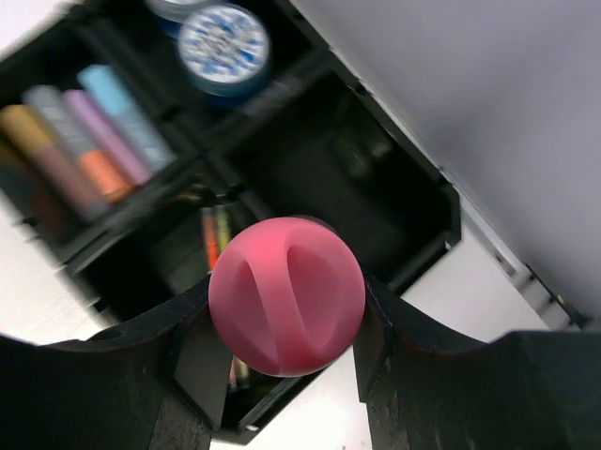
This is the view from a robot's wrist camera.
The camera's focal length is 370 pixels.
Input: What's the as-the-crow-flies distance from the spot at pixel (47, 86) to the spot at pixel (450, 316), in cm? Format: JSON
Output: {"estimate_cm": 41.0}
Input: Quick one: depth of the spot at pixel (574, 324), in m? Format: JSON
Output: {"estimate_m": 0.366}
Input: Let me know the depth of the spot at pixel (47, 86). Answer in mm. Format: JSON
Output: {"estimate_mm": 310}
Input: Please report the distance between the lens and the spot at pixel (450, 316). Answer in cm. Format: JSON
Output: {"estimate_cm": 34.2}
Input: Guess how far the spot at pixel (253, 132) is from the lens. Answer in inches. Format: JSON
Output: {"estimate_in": 10.1}
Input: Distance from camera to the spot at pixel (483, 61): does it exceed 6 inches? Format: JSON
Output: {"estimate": true}
